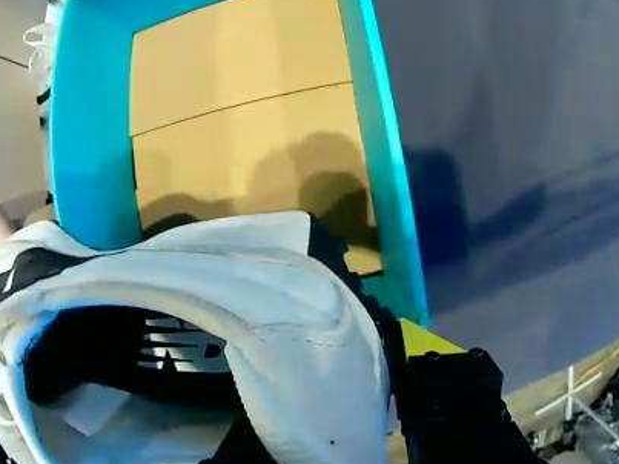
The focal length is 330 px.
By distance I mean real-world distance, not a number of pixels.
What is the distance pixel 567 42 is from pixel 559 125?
13.3 cm

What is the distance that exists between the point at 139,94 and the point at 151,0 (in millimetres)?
117

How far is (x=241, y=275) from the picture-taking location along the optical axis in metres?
0.09

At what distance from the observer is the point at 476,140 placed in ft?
1.05

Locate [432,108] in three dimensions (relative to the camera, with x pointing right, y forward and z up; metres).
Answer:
(0.132, 0.320, 0.136)

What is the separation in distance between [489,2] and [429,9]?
90mm

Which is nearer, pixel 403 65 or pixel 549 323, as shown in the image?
pixel 403 65

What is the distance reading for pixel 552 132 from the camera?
12.10 inches

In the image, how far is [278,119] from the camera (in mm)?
334

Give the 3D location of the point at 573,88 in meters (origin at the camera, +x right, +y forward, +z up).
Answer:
(0.344, 0.293, 0.187)

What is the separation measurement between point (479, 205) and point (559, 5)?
0.34 metres

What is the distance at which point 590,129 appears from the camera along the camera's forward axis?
0.979 ft

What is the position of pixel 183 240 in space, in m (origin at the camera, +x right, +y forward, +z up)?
(-0.051, 0.124, -0.004)

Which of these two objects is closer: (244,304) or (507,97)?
(244,304)

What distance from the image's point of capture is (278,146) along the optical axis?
1.112ft

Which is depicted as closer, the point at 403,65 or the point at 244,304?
the point at 244,304

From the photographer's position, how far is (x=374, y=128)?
247 mm

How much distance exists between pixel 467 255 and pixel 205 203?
1.001ft

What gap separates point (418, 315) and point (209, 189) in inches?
10.07

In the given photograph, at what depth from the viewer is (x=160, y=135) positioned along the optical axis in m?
0.35

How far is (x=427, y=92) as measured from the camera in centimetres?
31.8
